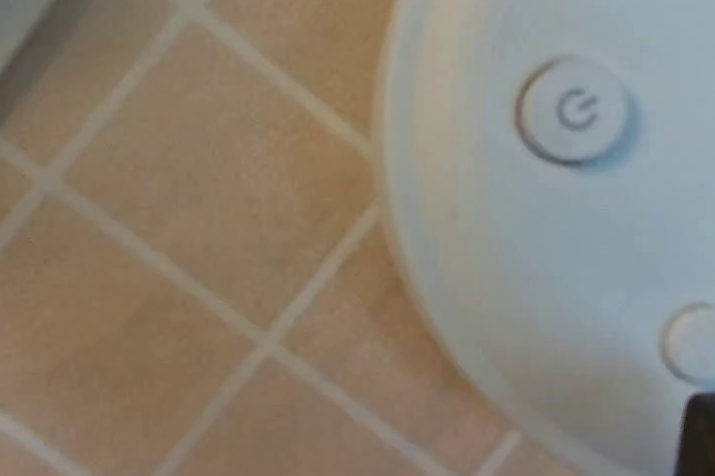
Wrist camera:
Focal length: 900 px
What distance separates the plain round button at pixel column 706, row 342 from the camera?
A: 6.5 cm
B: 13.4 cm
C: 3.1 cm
B

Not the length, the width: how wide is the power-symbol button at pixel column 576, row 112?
1.6 cm

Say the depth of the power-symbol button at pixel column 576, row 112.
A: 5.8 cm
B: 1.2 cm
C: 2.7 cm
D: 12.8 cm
D

